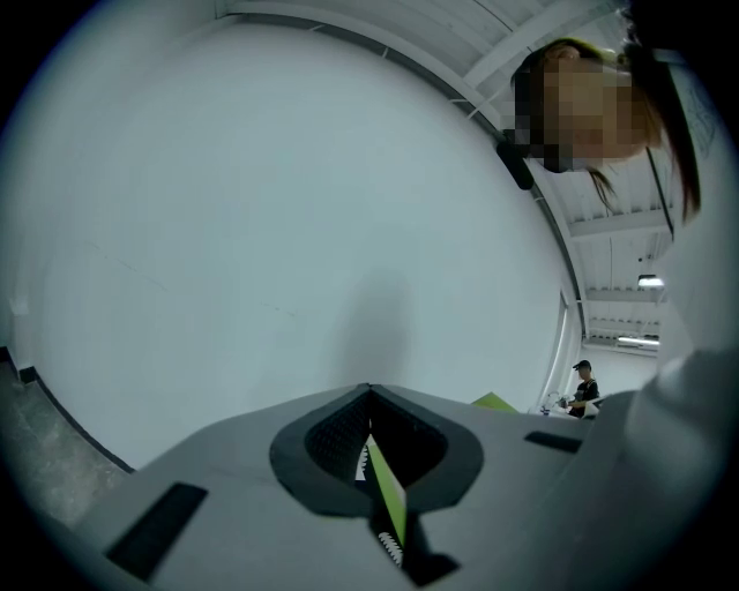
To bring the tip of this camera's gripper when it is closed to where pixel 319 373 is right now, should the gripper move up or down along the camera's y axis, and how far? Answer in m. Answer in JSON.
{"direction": "down", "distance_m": 0.164}

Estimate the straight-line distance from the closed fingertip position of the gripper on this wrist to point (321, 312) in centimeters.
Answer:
38.2

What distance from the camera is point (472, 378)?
0.715 m

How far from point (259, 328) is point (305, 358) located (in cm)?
14.7

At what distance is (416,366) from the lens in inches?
22.99

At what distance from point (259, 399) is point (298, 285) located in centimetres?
34.2

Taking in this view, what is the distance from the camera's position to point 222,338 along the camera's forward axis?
0.366 meters

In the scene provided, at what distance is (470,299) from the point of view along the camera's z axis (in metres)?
0.692

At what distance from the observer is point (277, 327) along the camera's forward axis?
42.2cm

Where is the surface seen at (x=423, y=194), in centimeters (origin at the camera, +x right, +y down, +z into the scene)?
(20.8, -39.7, 60.2)

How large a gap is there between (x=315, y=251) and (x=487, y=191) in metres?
1.001

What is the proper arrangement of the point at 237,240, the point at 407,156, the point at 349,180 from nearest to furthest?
1. the point at 237,240
2. the point at 349,180
3. the point at 407,156

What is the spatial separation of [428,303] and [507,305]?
0.602m

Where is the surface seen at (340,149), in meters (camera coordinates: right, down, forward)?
(-0.098, -0.496, 0.479)

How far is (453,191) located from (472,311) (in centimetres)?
54.6

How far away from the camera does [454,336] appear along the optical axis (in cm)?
65.5

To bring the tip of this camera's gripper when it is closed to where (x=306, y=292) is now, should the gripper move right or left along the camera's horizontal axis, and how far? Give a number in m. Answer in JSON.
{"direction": "left", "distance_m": 0.176}

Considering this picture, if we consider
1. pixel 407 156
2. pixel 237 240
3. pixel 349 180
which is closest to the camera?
pixel 237 240

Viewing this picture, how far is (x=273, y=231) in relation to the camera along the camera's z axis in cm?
41.5

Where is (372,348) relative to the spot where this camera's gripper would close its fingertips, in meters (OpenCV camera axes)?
(0.001, 0.104, 0.412)

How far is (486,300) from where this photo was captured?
742mm

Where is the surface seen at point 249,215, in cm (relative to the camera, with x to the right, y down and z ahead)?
(-32.0, -21.9, 38.9)

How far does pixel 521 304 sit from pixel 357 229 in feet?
3.631

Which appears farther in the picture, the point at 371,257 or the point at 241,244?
the point at 371,257

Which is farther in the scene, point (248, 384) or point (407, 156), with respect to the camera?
point (407, 156)

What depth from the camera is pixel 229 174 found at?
356mm

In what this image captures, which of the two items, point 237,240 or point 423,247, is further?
point 423,247
